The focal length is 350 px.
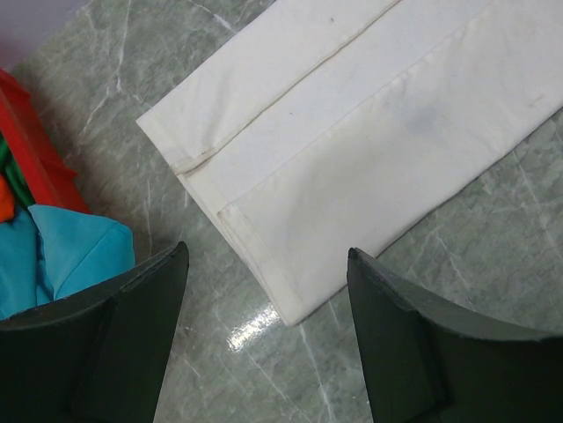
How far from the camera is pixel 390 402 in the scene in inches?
3.62

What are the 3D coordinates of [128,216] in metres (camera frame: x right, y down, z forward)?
(-0.158, 0.003, 0.359)

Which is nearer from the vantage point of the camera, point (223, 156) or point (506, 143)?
point (506, 143)

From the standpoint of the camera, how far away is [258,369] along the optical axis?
0.952 feet

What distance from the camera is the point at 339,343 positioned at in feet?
0.914

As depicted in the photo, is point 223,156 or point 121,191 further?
point 121,191

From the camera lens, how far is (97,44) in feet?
1.415

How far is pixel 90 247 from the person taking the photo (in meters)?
0.245

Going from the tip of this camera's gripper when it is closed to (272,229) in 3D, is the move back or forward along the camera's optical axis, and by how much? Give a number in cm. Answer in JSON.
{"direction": "forward", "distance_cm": 15.9}

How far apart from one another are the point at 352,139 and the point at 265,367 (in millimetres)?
212

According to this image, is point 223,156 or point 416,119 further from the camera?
point 223,156

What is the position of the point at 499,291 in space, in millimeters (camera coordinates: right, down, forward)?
(166, 59, 258)

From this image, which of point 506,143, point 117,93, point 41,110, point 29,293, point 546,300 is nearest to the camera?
point 546,300

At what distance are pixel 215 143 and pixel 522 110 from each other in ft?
0.896

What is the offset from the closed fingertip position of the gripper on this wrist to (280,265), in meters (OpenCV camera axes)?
(0.006, 0.027, 0.149)

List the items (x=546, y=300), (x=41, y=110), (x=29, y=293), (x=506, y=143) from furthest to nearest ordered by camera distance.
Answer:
(x=41, y=110) > (x=29, y=293) > (x=506, y=143) > (x=546, y=300)

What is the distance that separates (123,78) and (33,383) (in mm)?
420

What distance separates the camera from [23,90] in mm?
418

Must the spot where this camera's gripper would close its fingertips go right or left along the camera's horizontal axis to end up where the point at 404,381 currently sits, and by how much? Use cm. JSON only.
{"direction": "right", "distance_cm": 3.5}

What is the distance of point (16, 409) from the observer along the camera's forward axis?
59 mm

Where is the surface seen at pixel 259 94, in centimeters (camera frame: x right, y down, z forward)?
(-2.0, -12.0, 34.7)

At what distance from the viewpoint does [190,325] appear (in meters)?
0.315

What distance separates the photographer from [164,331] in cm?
12.2

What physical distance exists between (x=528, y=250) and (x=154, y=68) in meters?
0.412

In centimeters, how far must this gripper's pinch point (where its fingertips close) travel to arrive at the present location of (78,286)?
16.0

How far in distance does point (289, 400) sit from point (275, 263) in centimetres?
11.1

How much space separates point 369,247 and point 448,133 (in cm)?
11.7
